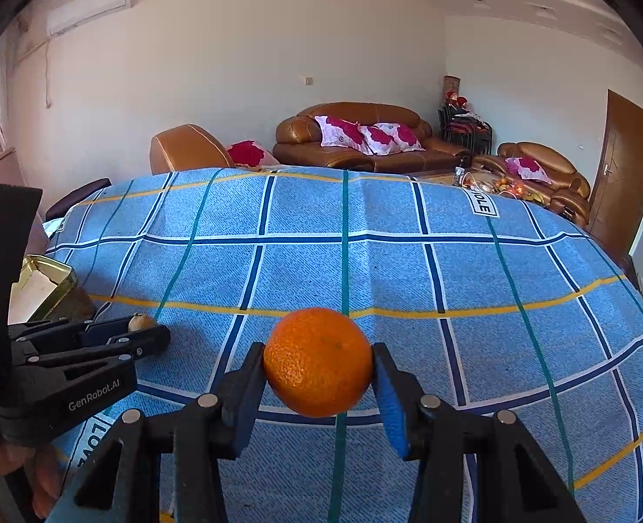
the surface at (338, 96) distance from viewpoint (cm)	256.3
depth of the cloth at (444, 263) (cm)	21.8
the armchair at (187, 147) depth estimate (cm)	106.7
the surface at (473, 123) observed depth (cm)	277.3
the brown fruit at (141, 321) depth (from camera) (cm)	15.9
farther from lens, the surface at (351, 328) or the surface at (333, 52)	surface at (333, 52)
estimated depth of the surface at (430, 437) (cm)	5.7
